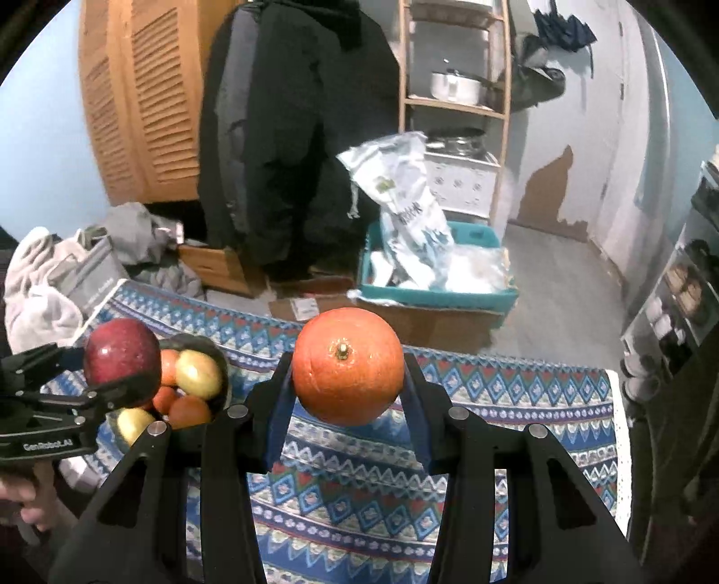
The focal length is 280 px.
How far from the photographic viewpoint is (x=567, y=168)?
3.617 feet

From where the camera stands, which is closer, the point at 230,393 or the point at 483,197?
the point at 230,393

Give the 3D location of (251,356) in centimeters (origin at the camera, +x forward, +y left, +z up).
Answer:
(42.3, 15.5, -10.6)

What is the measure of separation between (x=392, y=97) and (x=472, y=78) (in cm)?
23.8

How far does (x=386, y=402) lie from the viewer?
95 mm

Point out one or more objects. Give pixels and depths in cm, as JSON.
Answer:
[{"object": "orange", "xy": [348, 366], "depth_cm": 8.9}]

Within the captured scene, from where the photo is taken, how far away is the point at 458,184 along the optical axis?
26.51 inches

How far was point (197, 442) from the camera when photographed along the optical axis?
0.06 m

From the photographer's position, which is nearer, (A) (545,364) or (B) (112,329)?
(B) (112,329)

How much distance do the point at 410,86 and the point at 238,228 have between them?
75.2 centimetres

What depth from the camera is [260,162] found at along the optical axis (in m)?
0.52

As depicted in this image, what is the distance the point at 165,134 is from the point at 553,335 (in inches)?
60.24

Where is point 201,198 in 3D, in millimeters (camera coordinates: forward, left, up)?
(670, 409, 258)

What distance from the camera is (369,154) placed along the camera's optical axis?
0.51 m

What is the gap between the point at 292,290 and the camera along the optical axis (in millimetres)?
873

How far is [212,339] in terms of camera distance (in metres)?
0.45

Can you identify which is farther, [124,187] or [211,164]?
[124,187]

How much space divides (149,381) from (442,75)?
856 mm
